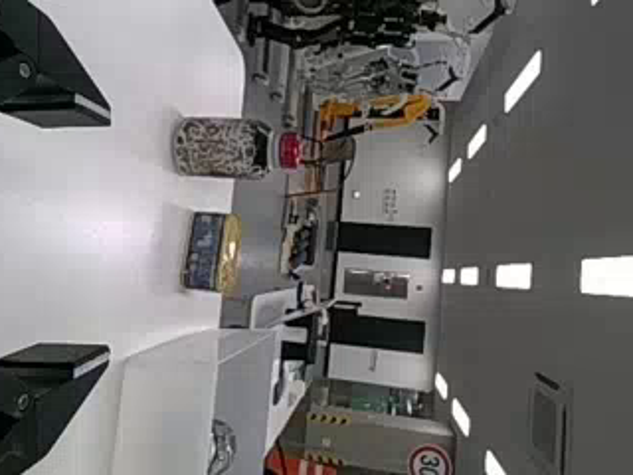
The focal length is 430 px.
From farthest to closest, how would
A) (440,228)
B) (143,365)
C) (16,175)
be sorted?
1. (440,228)
2. (143,365)
3. (16,175)

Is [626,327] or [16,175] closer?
[16,175]

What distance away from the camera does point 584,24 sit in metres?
4.040

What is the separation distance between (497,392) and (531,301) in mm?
1543

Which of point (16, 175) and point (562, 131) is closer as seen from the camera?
point (16, 175)

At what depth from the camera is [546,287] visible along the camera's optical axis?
4.360m

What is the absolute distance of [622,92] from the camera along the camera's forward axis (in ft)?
10.835

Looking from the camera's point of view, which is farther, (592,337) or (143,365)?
(592,337)

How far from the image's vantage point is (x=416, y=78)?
13.231 ft

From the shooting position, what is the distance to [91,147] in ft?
1.060

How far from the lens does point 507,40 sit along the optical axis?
6.496 m

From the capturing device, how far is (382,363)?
1007.2 cm

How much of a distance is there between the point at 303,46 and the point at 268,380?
117.96 inches

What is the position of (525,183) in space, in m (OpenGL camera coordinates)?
(2.521, 0.661, -5.282)

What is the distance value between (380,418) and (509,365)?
3.823 metres

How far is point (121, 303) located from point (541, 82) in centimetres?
571.5

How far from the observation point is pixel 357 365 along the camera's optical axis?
10203 millimetres

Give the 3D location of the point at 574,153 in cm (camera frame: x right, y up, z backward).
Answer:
(235.5, 77.1, -399.5)

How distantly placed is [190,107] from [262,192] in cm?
371.3

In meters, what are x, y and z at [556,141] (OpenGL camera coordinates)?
(2.428, 0.974, -4.419)

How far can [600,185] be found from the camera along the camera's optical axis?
11.481 ft

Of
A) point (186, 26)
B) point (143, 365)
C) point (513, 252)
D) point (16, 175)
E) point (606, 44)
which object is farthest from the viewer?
point (513, 252)

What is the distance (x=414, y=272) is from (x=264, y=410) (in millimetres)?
9558
